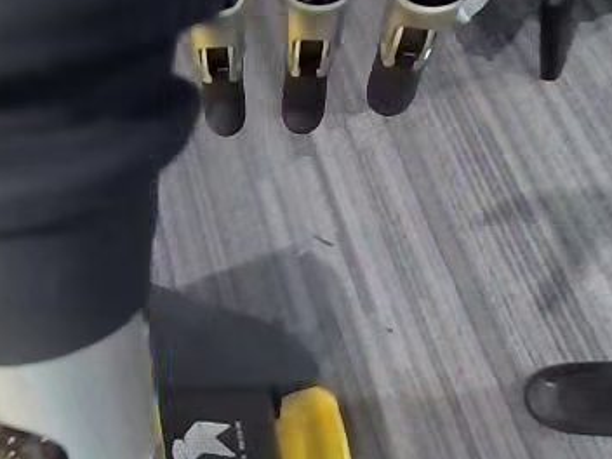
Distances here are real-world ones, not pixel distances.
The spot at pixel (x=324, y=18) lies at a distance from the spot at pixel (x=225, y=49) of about 0.027 m.
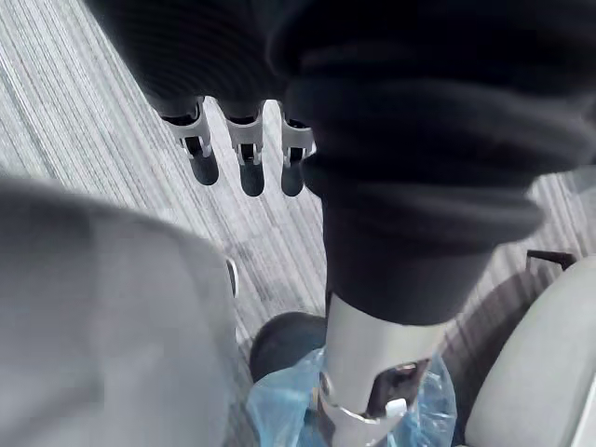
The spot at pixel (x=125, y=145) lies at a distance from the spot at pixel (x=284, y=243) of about 0.324 m.
